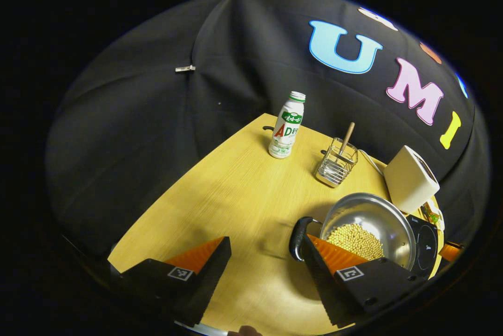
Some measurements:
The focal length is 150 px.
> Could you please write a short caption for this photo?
A two-fingered gripper reaches over a wooden table with kitchen items in front of a black curtain.
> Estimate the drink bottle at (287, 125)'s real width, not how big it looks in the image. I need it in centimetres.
5.4
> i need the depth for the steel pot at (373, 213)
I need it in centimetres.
28.1
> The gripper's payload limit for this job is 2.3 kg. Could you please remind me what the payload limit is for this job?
The payload limit for this job is 2.3 kg.
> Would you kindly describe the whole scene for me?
A gripper with black and orange fingers is over a light wooden table that holds a white and green bottle, a metal wire rack, a white box-like object and a metal pan of small yellowish pieces. Behind the table hangs a black curtain with the colourful letters U, M and I on it. The view is through a round fisheye lens with dark edges.
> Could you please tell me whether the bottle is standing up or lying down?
Standing upright
